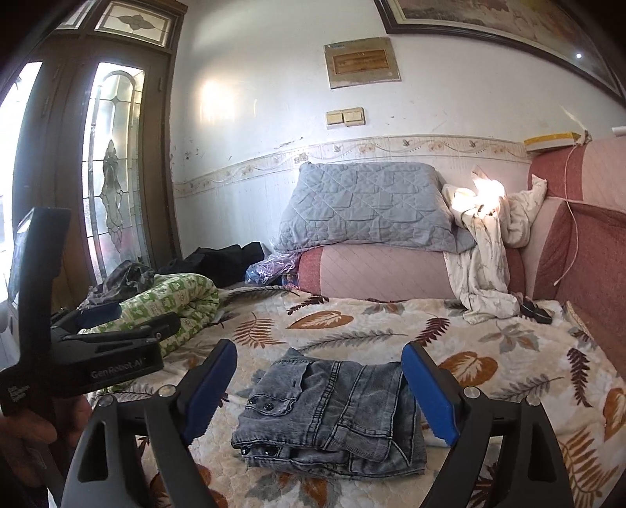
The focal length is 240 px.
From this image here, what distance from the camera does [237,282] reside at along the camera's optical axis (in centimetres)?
89.1

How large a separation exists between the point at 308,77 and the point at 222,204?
0.813m

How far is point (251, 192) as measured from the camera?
112.4 centimetres

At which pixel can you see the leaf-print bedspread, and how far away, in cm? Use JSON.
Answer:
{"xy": [489, 352], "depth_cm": 39.7}

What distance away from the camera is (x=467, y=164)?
773 mm

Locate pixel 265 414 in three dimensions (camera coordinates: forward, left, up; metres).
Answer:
(0.279, 0.070, -0.186)

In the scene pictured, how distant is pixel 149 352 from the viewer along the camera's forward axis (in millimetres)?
111

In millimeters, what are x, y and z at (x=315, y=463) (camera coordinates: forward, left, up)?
(203, 1, -205)

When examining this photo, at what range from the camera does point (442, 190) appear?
70.3cm

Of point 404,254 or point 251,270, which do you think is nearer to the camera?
point 404,254

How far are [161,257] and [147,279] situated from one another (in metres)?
0.770

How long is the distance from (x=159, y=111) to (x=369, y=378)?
1690 mm

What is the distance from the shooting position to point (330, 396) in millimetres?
294

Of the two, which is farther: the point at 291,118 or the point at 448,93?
the point at 291,118

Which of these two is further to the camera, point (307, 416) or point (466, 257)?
point (466, 257)

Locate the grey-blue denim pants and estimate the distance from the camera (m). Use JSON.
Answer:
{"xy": [333, 410], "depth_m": 0.270}

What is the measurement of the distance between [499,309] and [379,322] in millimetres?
341

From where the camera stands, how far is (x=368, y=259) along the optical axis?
2.467 ft

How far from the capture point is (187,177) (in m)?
1.229
